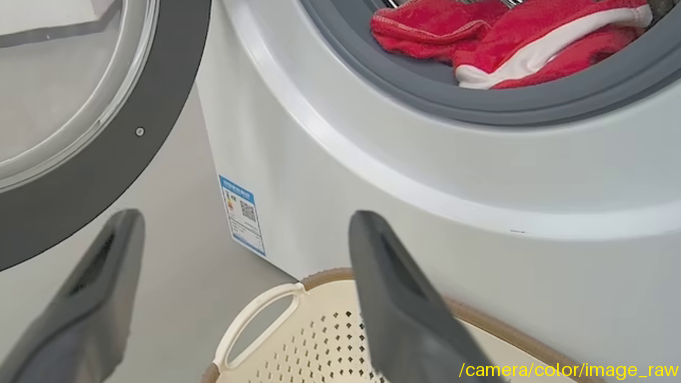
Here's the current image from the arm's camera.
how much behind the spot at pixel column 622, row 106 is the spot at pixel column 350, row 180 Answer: ~15.7 centimeters.
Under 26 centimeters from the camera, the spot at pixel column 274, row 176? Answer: No.
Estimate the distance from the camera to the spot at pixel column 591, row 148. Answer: ~37.1 centimeters.
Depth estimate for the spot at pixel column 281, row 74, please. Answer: ~51.4 centimeters.
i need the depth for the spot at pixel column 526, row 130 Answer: ~39.5 centimeters.
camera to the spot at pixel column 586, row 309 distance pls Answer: ~41.4 centimeters.
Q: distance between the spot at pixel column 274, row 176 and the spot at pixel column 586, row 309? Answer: ~31.8 centimeters.
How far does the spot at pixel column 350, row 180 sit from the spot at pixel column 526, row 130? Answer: ~16.6 centimeters.
